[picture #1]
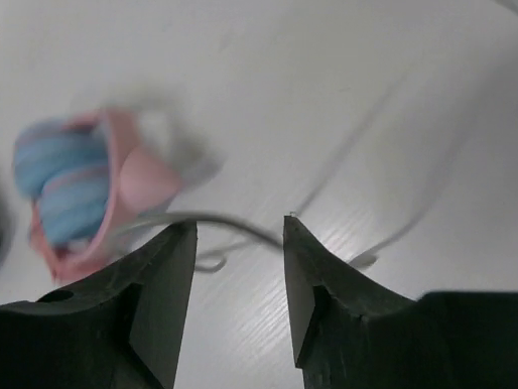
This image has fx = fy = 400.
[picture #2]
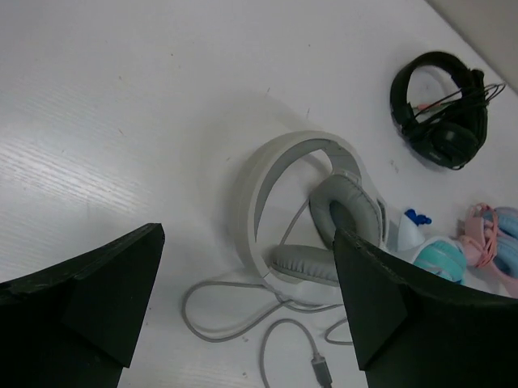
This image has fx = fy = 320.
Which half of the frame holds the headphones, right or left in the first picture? left
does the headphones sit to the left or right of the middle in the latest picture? right
